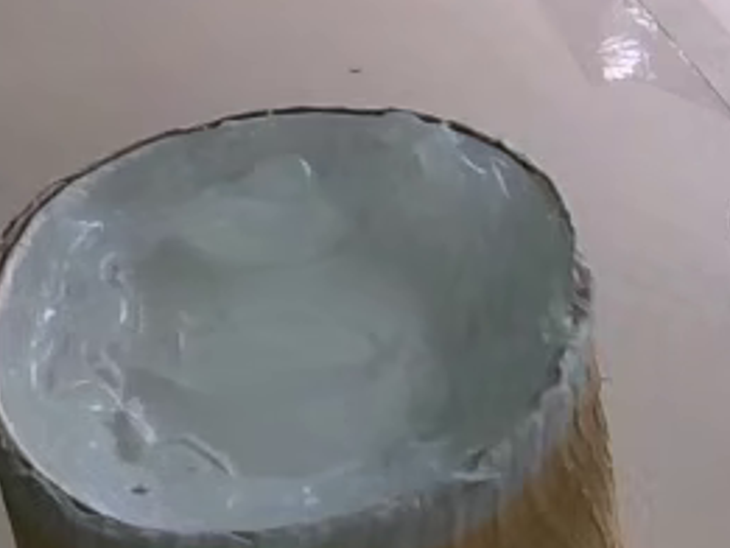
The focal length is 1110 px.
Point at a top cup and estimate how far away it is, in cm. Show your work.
Position in the image: (300, 390)
Opposite edges: (6, 504), (604, 424)
Size in the image = √((604 - 6)² + (504 - 424)²) = 603 px
Actual size ≈ 4.9 cm
Depth = focal length · actual size / size in the image = 1110 · 4.9 / 603 = 9.0 cm
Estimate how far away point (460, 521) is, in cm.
8.3
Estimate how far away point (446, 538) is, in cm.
8.3
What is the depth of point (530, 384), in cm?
8.4
